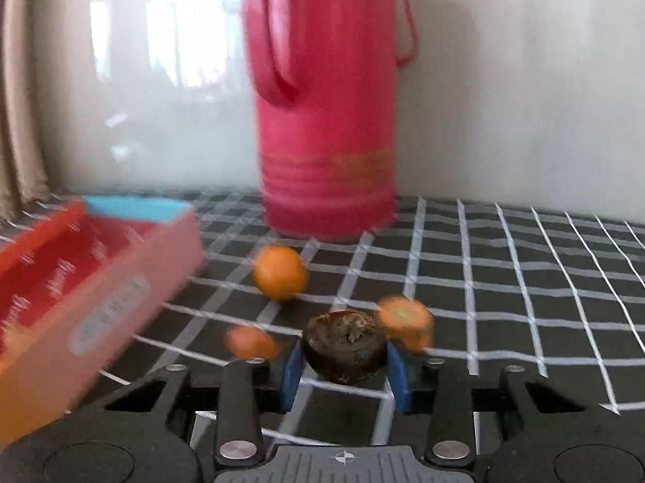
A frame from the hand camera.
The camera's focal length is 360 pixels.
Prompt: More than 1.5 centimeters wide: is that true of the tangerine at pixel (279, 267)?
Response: yep

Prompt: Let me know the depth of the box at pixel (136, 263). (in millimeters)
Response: about 219 millimeters

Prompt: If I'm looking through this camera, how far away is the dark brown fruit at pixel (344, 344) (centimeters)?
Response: about 12.8 centimeters

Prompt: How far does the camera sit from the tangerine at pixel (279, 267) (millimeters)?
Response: about 244 millimeters

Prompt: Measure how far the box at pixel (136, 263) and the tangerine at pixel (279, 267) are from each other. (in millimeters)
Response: about 100 millimeters

